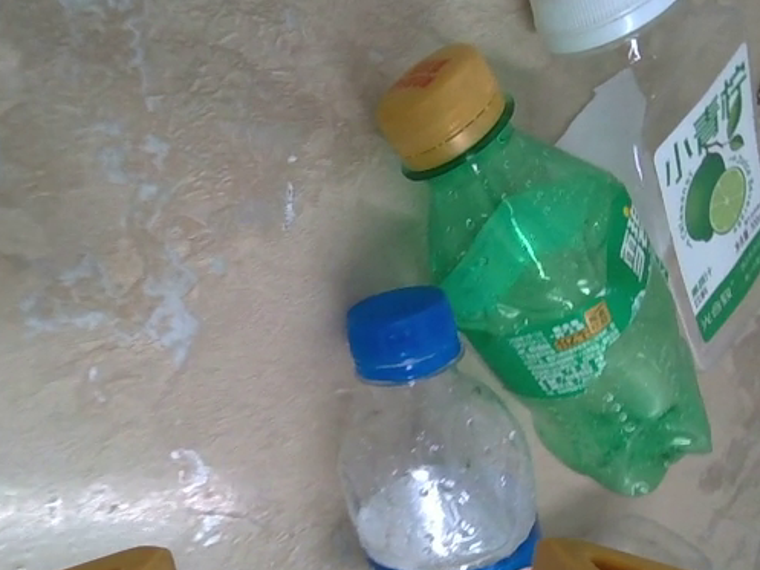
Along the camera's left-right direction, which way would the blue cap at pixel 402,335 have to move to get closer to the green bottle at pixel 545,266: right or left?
right

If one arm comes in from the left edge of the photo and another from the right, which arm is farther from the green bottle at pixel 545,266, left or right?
left

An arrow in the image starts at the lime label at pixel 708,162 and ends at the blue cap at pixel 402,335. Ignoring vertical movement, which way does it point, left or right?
left

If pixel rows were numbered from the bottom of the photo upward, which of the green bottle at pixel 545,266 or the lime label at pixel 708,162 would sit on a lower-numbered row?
the green bottle

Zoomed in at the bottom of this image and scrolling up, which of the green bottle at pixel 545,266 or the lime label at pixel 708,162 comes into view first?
the green bottle

